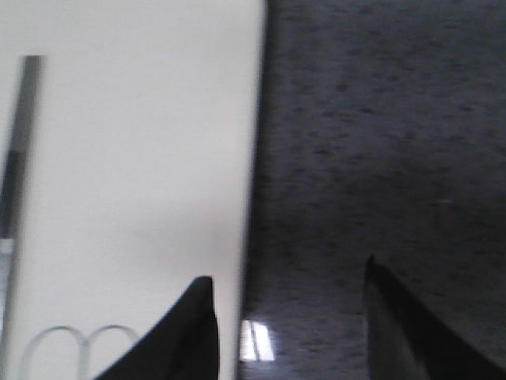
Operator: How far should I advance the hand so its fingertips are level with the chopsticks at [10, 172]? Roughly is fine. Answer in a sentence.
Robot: Along the tool axis, the chopsticks at [10, 172] sits beyond the tool tip by 10cm.
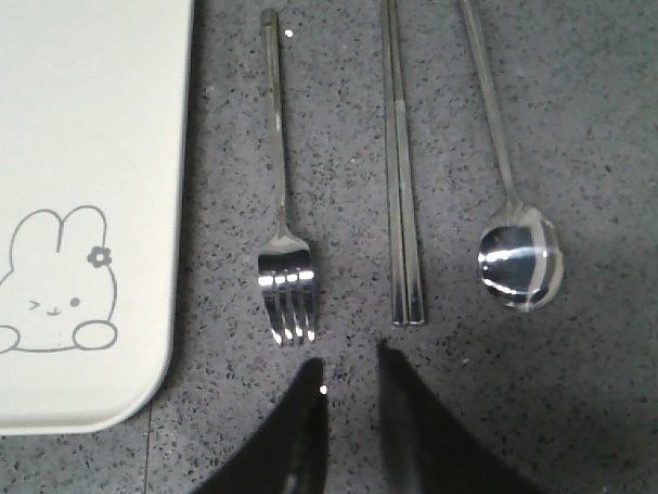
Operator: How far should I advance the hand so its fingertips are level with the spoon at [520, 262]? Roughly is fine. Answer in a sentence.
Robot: Along the tool axis, the spoon at [520, 262] sits beyond the tool tip by 12cm.
